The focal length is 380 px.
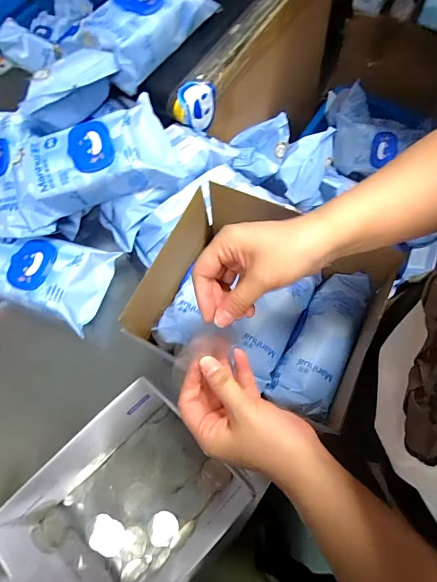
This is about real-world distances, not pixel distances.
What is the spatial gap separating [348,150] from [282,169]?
0.315 metres

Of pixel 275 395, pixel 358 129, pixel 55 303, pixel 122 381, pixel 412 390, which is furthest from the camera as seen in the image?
pixel 358 129

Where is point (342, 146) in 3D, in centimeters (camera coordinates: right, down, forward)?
(29.8, -34.5, 91.8)

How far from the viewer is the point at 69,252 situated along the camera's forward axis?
1.922 feet

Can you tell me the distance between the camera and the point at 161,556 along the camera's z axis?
486 millimetres

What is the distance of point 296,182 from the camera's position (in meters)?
0.682

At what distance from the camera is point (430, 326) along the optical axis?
245 mm

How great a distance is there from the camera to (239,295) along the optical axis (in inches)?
12.35

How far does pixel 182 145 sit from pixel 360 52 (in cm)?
73.5

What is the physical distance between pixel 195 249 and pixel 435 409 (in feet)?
1.157

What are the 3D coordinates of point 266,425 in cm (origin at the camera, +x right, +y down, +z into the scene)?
(3.7, 10.3, 29.2)

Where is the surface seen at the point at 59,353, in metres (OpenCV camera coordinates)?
(-0.253, 0.099, 0.610)

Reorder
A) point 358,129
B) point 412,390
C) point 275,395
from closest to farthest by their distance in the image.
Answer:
point 412,390 < point 275,395 < point 358,129

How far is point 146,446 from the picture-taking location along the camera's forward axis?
532mm

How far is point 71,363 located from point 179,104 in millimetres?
456

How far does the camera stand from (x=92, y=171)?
551 mm

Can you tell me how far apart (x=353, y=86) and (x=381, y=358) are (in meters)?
0.818

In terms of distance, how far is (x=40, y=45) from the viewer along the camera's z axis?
2.469ft

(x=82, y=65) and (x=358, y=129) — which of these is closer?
(x=82, y=65)

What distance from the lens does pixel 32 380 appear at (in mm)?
578

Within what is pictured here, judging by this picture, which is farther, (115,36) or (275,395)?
(115,36)

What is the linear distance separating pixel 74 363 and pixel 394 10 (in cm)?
108.8
